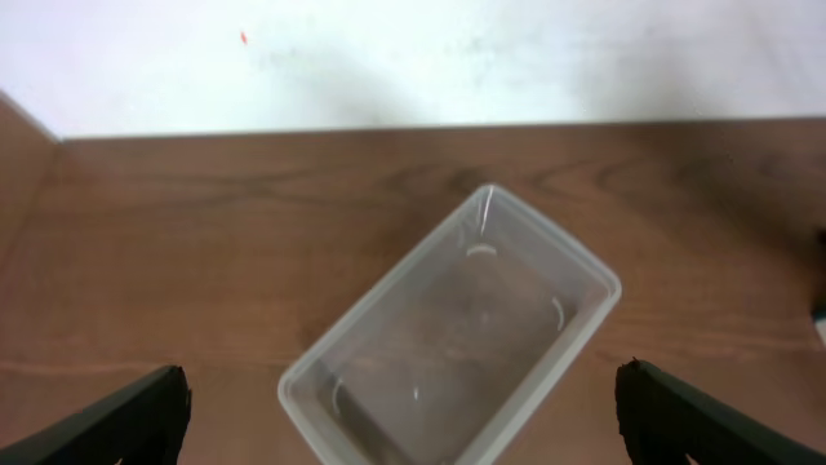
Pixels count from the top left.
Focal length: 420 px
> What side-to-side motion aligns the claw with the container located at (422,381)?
right 7 mm
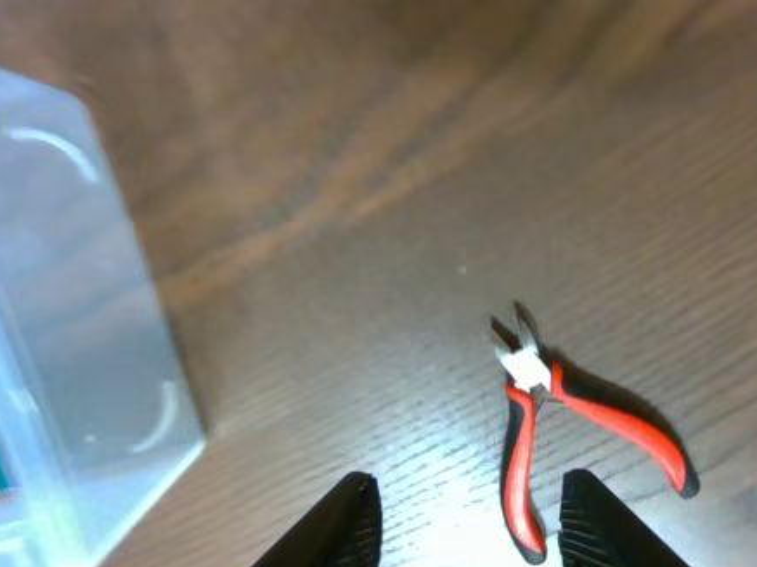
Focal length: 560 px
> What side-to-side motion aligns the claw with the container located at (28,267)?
left 190 mm
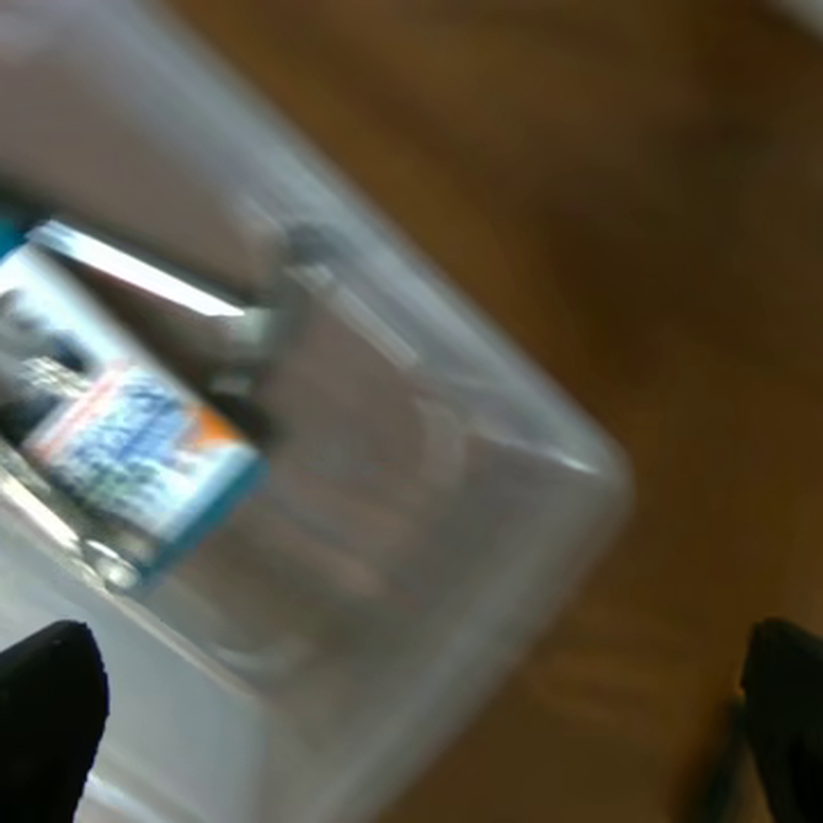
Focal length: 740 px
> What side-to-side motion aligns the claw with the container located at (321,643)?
left 41 mm
